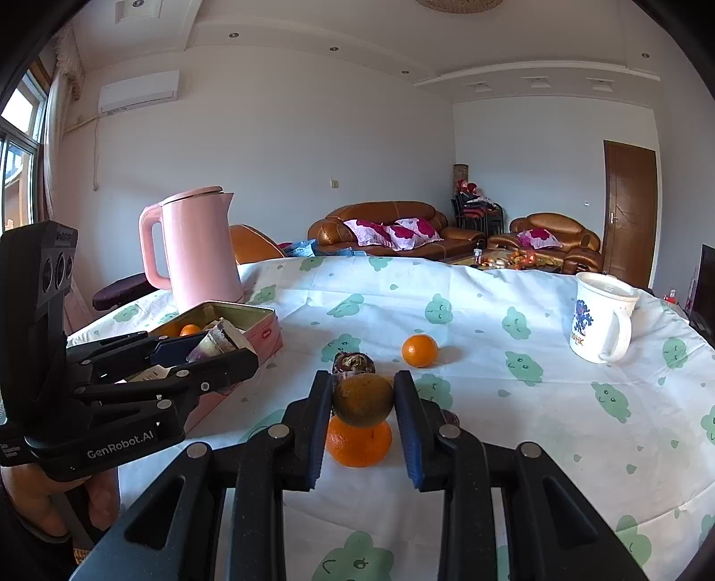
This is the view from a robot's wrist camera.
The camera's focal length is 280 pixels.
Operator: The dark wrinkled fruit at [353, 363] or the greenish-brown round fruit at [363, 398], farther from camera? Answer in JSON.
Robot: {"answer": "dark wrinkled fruit"}
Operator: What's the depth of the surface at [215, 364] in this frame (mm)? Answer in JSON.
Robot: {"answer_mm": 129}
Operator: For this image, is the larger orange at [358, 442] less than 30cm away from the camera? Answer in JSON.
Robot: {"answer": true}
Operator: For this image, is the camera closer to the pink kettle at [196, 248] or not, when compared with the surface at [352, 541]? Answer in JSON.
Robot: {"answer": false}
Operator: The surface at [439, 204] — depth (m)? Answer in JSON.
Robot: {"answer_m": 4.050}
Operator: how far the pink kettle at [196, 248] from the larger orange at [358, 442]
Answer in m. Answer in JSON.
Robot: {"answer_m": 0.406}
